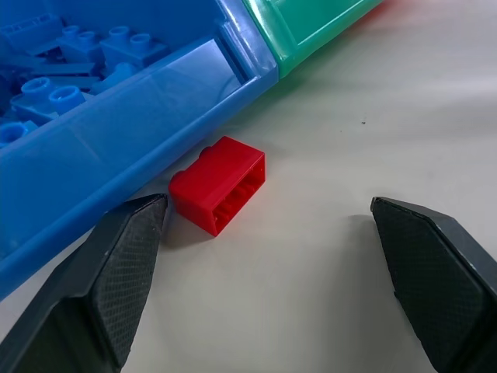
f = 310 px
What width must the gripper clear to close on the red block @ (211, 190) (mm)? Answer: about 24 mm
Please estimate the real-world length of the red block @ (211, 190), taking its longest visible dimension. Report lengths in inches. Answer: about 1.4 in
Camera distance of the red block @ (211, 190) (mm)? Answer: about 103 mm
